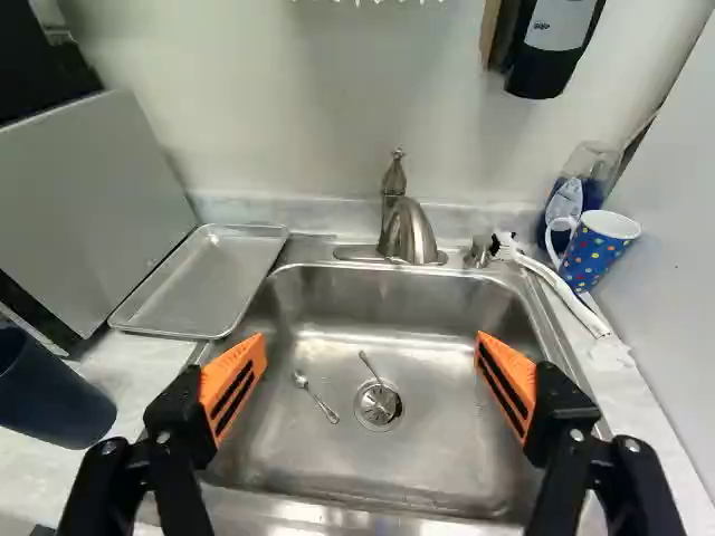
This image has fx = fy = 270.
how far apart the black dispenser at (541, 76) and the surface at (396, 185)
A rough figure will do.
approximately 24 cm

Is the surface at (222, 45) or the black dispenser at (541, 76) the nearer one?
the black dispenser at (541, 76)

Who's farther from the camera here, the dotted cup at (592, 259) or the wall dispenser at (547, 50)?
the dotted cup

The wall dispenser at (547, 50) is how far from the surface at (667, 369)? A rough figure will do.
approximately 46 cm

